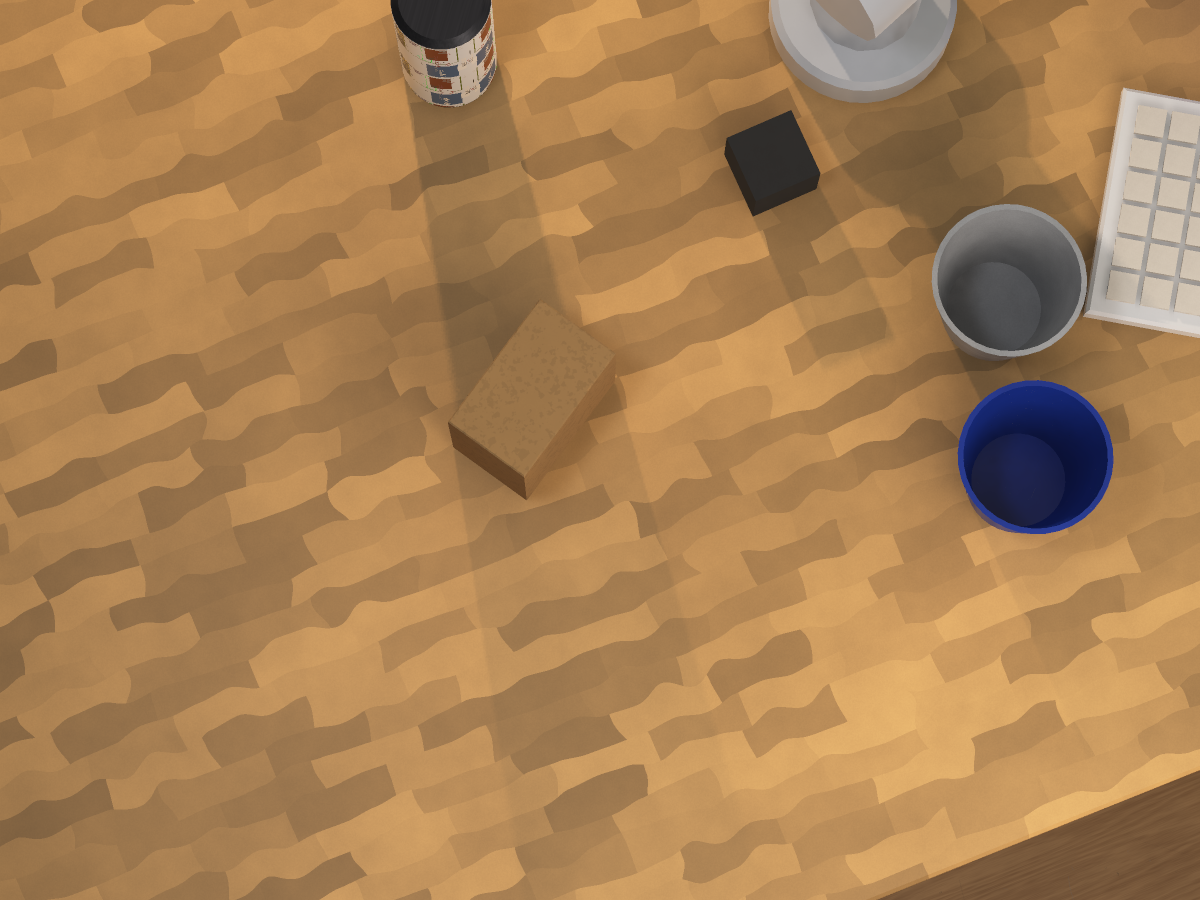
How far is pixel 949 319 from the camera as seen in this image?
2.04m

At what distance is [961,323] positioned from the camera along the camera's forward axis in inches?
83.38

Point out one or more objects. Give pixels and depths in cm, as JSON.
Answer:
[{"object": "block", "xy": [772, 163], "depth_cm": 209.6}, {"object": "cup", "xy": [1034, 457], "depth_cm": 210.6}]

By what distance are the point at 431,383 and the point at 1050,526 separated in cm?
35.2

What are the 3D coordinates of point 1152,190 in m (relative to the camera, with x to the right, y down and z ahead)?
(0.305, -0.143, 2.117)

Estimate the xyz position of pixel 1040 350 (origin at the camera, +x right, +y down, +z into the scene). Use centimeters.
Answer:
(23.4, -5.3, 203.6)

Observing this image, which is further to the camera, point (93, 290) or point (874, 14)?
point (93, 290)

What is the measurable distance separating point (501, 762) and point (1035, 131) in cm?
46.1

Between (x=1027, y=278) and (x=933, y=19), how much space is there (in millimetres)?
152

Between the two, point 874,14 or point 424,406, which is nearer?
point 874,14

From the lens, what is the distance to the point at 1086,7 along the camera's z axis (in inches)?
84.65

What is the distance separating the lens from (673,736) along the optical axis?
82.12 inches

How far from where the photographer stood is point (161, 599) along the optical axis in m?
2.10

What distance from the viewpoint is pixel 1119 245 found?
2112 mm

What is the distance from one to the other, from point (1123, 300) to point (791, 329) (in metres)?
0.18

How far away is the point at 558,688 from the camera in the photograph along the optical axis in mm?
2090

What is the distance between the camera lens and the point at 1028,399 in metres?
2.05
